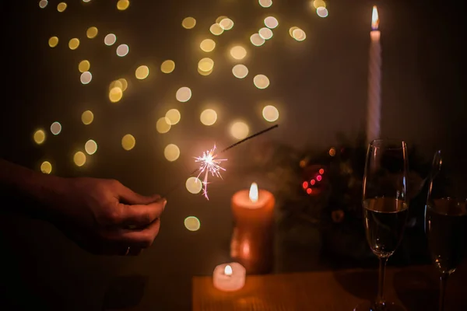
I need the actual distance from the tall white taper candle near <374, 81> to the white tea light candle near <229, 277>, not the on-screen one. Answer in cm. Leave out the unit. 32.8
The white tea light candle near <229, 277> width? Answer in cm. Leave out the unit. 4.0
how far away is the white tea light candle near <229, 277> from the camera in this shot
Answer in cm. Leave out the unit. 76.9
